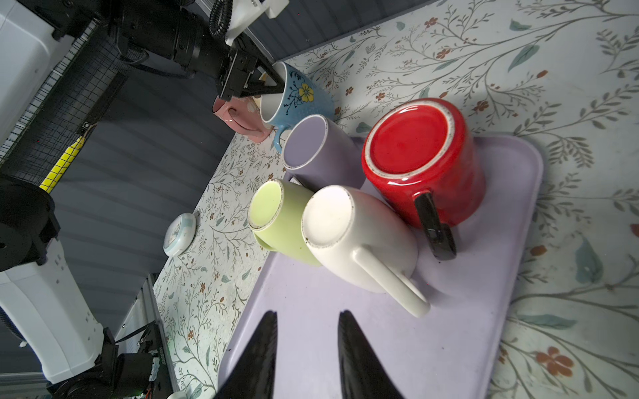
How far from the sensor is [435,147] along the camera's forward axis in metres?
0.163

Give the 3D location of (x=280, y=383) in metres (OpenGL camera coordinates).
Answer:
(-0.031, -0.205, -0.259)

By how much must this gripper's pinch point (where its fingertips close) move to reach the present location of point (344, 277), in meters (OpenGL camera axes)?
(0.032, -0.016, -0.098)

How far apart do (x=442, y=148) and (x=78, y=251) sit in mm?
797

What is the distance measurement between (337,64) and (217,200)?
410 mm

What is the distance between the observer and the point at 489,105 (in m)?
0.237

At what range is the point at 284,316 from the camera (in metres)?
0.293

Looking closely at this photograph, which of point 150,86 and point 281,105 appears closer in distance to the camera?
point 281,105

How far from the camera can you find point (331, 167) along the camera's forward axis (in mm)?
257

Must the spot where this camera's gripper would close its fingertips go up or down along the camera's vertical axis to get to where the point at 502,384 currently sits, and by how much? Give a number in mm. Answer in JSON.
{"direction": "down", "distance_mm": 74}

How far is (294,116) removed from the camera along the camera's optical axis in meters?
0.340

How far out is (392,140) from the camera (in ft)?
0.631

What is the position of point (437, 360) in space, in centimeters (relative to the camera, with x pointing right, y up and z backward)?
(10.5, -12.5, -18.0)

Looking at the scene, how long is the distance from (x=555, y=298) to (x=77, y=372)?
0.579m

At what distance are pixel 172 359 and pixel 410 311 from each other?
0.464 m

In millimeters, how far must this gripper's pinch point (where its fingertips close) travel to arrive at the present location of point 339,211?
91

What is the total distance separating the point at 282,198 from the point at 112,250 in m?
0.641

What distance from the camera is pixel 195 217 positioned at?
0.616 m

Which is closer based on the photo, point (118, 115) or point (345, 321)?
point (345, 321)

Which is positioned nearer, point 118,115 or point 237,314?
point 237,314

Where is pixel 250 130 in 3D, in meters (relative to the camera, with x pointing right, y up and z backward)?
(-0.126, 0.131, -0.488)

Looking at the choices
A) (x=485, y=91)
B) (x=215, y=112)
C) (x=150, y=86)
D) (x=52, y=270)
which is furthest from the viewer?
(x=150, y=86)

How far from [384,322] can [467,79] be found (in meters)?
0.272

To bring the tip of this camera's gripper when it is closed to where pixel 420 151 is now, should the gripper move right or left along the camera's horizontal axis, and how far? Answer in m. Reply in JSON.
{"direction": "right", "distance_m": 0.087}

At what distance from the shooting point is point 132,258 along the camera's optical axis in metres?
0.637

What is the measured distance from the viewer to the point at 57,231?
29.8cm

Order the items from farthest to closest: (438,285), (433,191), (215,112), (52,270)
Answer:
1. (215,112)
2. (52,270)
3. (438,285)
4. (433,191)
